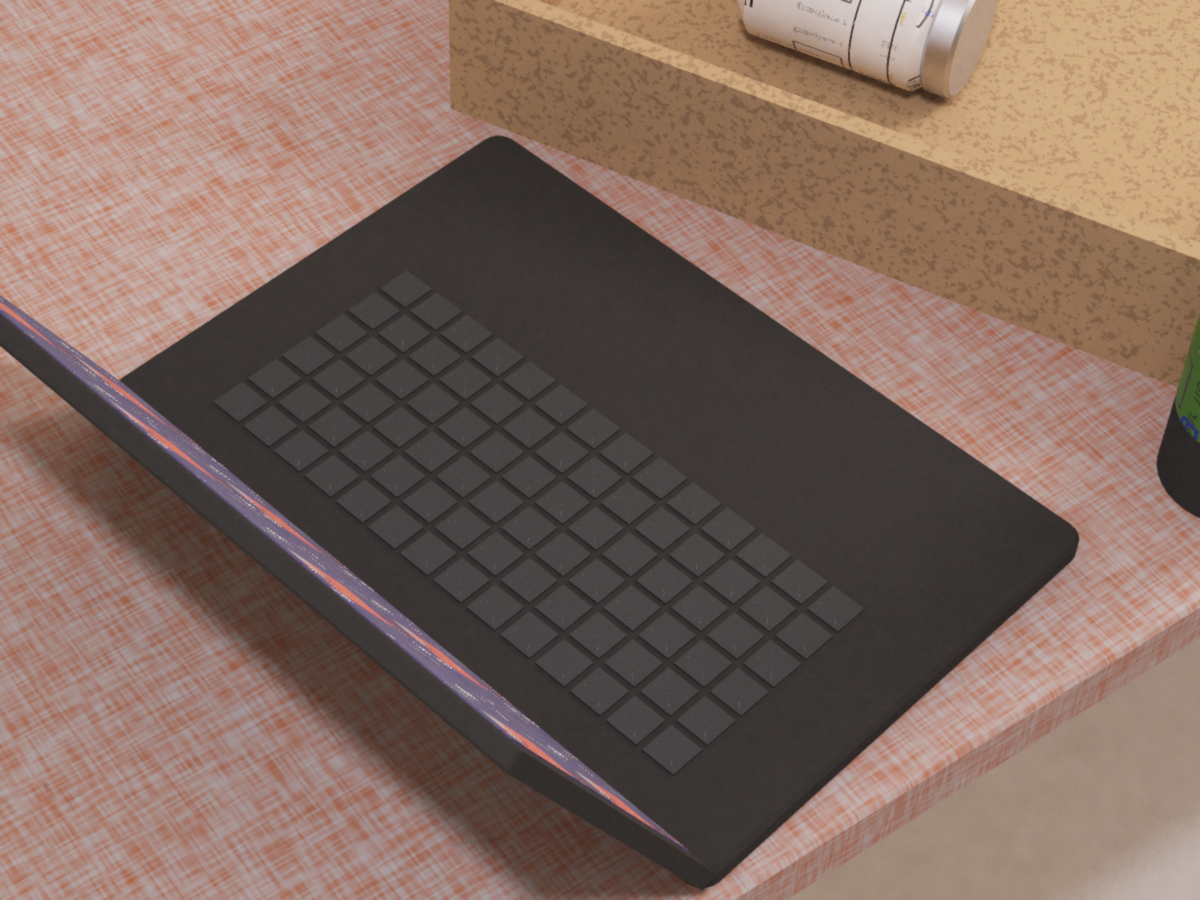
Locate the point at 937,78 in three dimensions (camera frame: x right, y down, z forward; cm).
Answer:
(15.7, -17.3, 119.4)

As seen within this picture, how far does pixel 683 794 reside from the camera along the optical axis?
954mm

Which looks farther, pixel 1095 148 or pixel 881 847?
pixel 881 847

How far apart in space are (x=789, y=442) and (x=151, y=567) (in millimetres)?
267

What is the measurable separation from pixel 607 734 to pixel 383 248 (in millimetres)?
277

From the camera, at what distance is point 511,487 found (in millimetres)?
1049

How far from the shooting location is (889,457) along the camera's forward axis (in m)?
1.066

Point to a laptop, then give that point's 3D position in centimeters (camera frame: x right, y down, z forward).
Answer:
[581,502], at (-0.8, 2.1, 104.4)

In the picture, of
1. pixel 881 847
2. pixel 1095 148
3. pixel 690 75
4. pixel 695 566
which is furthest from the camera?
pixel 881 847

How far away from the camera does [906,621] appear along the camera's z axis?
3.314 ft

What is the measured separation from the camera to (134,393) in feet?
3.471

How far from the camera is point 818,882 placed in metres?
1.687

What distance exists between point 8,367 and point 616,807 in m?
0.395

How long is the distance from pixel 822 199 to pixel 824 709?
26.4 centimetres

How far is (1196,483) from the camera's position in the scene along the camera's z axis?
1.054 m

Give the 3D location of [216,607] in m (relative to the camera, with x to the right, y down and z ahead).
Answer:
(-0.152, 0.063, 1.019)

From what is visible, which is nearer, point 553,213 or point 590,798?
point 590,798

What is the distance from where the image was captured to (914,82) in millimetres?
1208
